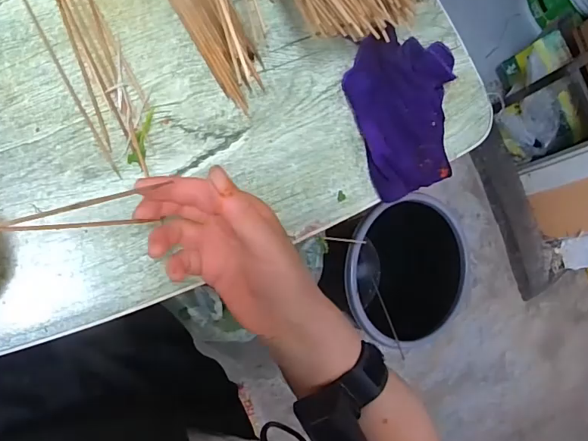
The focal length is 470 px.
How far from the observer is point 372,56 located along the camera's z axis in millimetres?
431

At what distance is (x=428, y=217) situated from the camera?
0.96 meters

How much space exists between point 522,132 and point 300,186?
4.623ft

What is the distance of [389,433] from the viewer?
32.9cm

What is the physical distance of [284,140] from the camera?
0.40 meters

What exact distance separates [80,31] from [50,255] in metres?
0.19

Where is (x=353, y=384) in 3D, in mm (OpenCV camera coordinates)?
(48, 117, 323)

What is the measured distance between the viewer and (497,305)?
1.23 metres

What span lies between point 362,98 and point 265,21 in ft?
0.38

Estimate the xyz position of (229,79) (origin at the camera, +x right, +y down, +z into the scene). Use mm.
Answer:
(-53, -121, 386)

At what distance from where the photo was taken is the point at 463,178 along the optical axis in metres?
1.17

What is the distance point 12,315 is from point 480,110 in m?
0.51

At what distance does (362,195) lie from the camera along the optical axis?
1.402 ft

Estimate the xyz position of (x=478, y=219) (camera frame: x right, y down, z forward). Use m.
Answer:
(0.503, 0.015, 1.188)

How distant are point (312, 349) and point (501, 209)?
1.09 m

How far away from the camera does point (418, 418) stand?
345 mm

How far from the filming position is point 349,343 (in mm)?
326
